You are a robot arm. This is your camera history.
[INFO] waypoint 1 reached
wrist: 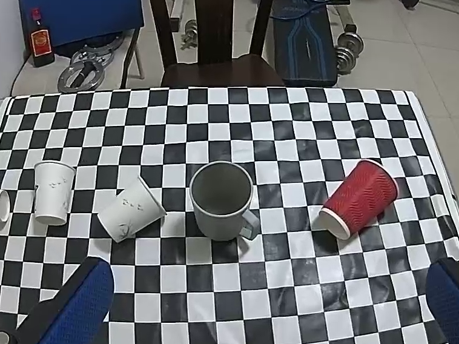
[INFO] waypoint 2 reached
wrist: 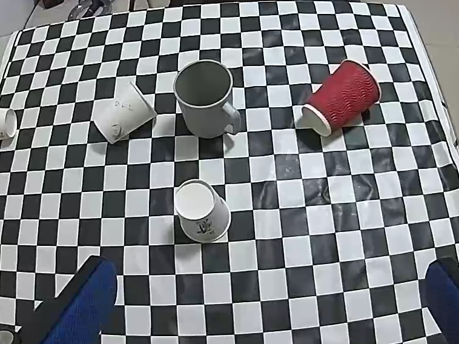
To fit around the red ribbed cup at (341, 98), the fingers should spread 6.8 cm.
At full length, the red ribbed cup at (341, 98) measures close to 11.8 cm.
